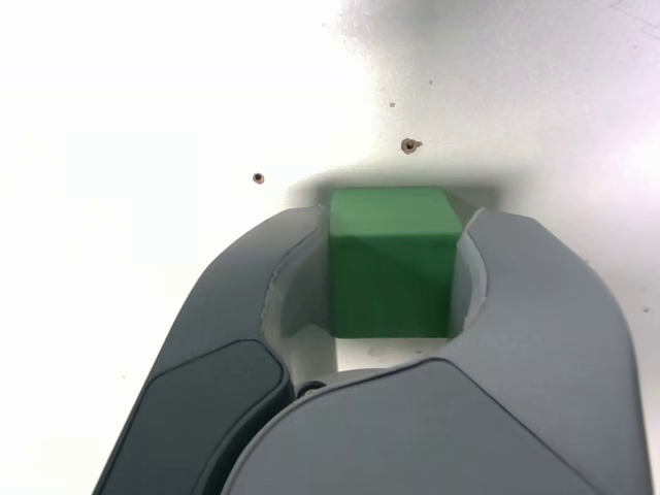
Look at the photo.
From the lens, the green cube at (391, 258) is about 111 mm away.
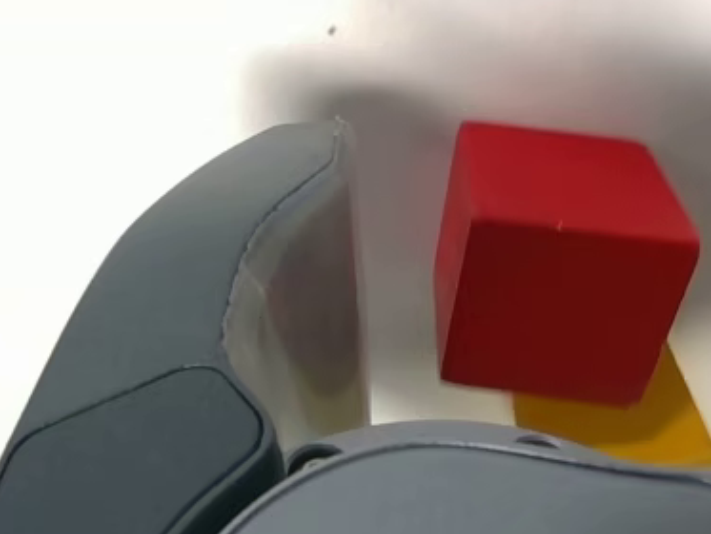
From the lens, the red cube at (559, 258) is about 127 mm away.
